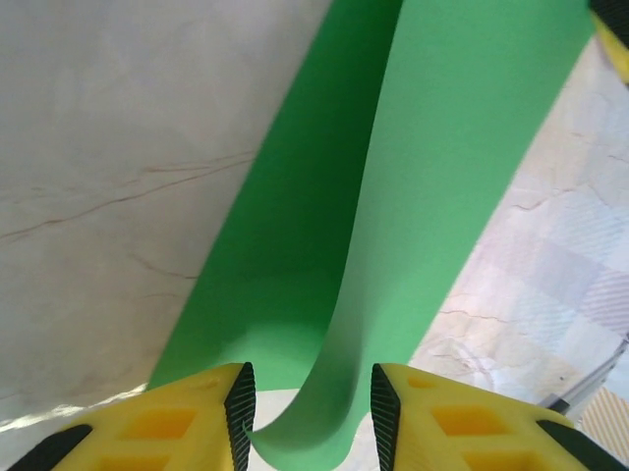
**does pixel (255,24) sit closer to the lens than pixel (363,259) does
Return a boolean.**
True

**Ranking pixel (598,180) and pixel (116,201) by distance from the camera, which comes out farther?**
Pixel (598,180) is further away.

**What's the camera's distance to pixel (194,233)?**
The depth is 3.1 inches.

**Tell me the distance from the camera to pixel (88,322).**
Its depth is about 2.9 inches.

